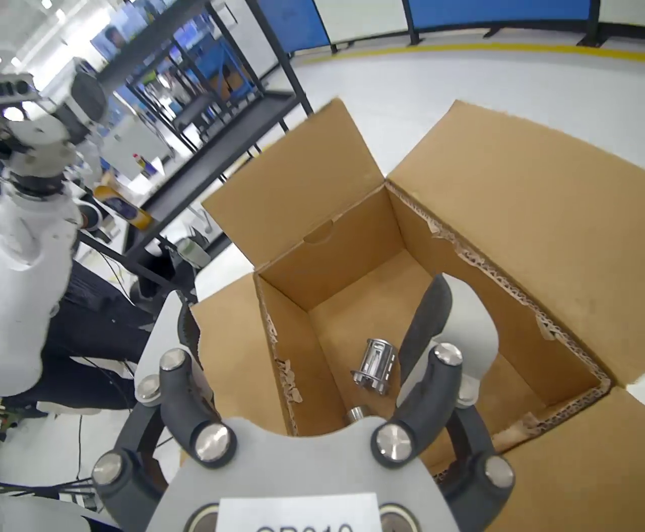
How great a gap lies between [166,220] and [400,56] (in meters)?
2.80

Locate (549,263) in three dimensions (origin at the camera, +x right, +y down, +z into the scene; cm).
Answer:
(18.3, -0.5, 17.9)

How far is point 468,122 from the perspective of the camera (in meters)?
0.27

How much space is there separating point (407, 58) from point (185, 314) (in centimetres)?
306.0

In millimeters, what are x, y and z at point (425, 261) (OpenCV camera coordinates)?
(173, -10, 377)

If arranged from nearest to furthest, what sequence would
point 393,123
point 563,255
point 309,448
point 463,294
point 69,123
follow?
point 309,448, point 463,294, point 563,255, point 69,123, point 393,123

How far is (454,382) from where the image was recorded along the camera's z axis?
69 mm

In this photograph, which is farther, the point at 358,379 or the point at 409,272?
the point at 409,272

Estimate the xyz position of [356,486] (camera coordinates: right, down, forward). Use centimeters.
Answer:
(1.0, 4.8, 5.4)

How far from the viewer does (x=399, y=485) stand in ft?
0.17

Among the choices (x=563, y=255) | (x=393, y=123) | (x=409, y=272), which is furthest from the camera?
(x=393, y=123)

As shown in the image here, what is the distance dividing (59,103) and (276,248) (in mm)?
312

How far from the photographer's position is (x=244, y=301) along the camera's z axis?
0.34 meters

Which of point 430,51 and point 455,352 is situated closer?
point 455,352

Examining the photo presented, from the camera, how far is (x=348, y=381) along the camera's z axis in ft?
1.22

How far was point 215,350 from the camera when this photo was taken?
12.07 inches

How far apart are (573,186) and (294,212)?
0.29 metres

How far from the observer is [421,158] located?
0.972ft

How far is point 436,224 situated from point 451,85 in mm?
2075

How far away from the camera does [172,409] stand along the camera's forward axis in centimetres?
6.9

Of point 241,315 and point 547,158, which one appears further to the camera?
point 241,315

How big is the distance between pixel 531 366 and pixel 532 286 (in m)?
0.11

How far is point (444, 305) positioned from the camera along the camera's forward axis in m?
0.08
